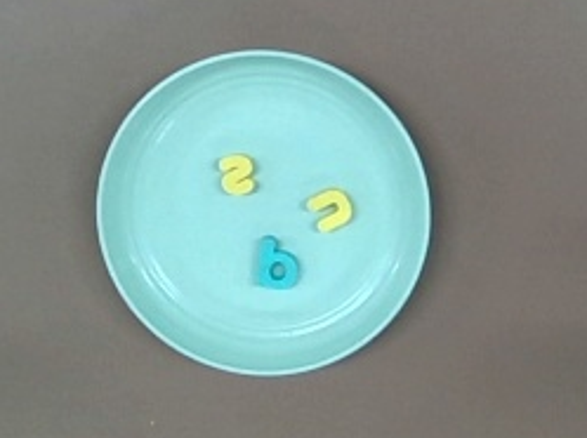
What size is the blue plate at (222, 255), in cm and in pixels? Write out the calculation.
True span: about 19.9 cm
Edges: (146, 95), (381, 330)
Span in pixels = sqrt((381 - 146)^2 + (330 - 95)^2) = 332 px
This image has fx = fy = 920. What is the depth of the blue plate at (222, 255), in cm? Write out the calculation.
Distance = focal length * true span / span in pixels = 920 * 19.9 / 332 = 55.1 cm
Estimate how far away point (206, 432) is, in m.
0.598
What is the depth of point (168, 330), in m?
0.564
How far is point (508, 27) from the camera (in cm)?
54.4
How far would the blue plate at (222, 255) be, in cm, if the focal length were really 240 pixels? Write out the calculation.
Distance = focal length * true span / span in pixels = 240 * 19.9 / 332 = 14.4 cm
